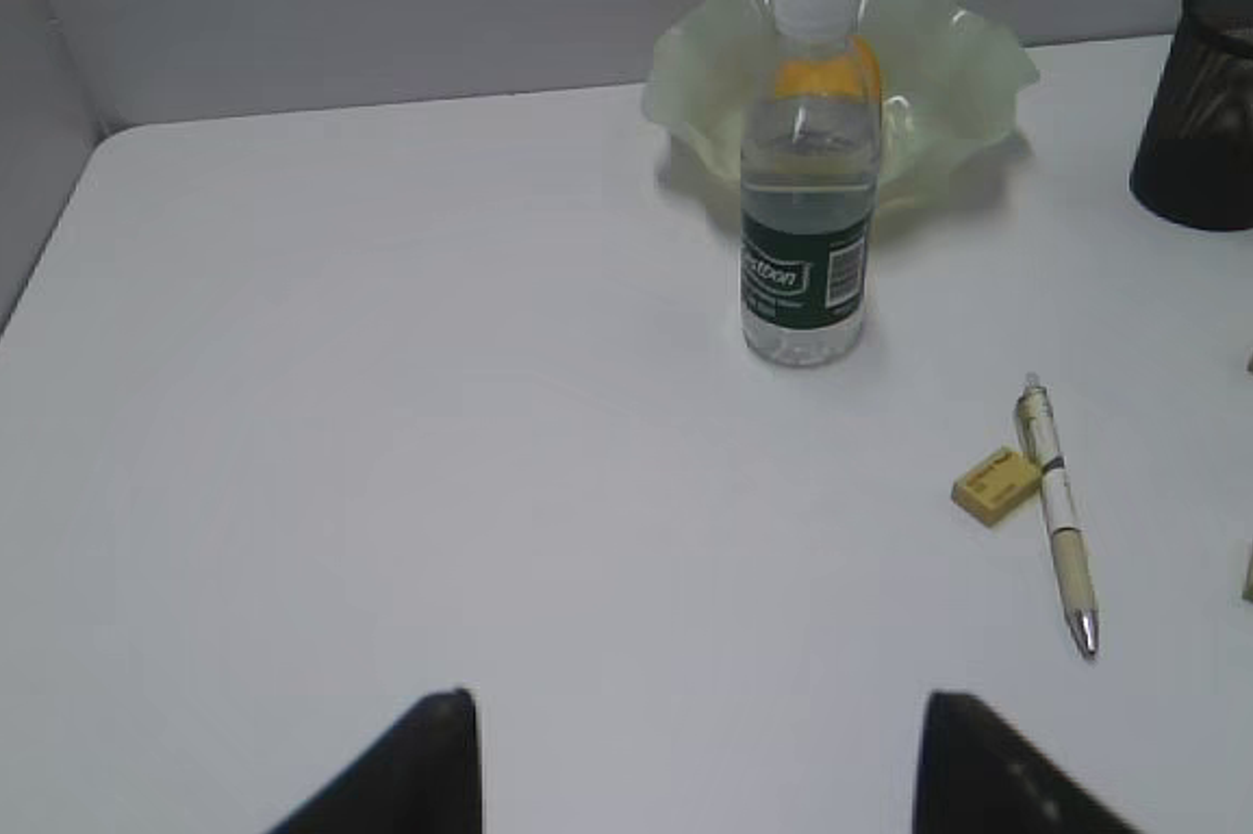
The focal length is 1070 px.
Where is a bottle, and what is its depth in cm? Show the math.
Pixel: (808, 172)
Endpoints: (741, 183), (876, 183)
Apparent size = 876 - 741 = 135 px
Real size ~ 5.6 cm
Depth = focal length * real size / apparent size = 1070 * 5.6 / 135 = 44.4 cm
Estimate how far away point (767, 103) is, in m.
0.442
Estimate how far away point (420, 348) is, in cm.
52.9
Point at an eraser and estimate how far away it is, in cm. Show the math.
Pixel: (1006, 476)
Endpoints: (980, 464), (1013, 508)
Apparent size = sqrt((1013 - 980)**2 + (508 - 464)**2) = 55 px
Real size ~ 2.2 cm
Depth = focal length * real size / apparent size = 1070 * 2.2 / 55 = 42.8 cm
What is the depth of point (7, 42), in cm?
57.5
